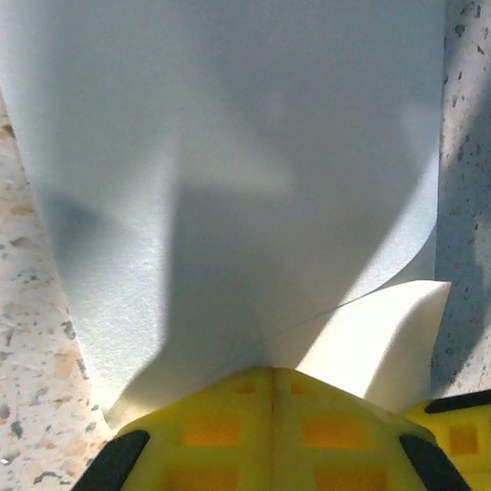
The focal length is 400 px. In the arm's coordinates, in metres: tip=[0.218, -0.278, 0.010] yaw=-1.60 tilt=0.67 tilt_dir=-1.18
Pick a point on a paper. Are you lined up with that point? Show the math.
Paper: at (229, 158)
Going straight down, the gripper lands at: (268, 387)
Offset right in the image ≈ -0.010 m
Offset up in the image ≈ 0.054 m
Image right, in the arm's axes = (cos(yaw), sin(yaw)) = (cos(-1.60), sin(-1.60)) = (-0.029, -1.000)
Image up, in the arm's axes = (-sin(yaw), cos(yaw)) = (1.000, -0.029)
Move = offset right × image right + offset up × image up = -0.010 × (-0.029, -1.000) + 0.054 × (1.000, -0.029) = (0.054, 0.008) m
Goal = tip + move = (0.218, -0.278) + (0.054, 0.008) = (0.272, -0.270) m
Length of the move = √(0.054² + 0.008²) = 0.055 m
Lined up (within 0.02 m)? 0.055 ≥ 0.02, so no
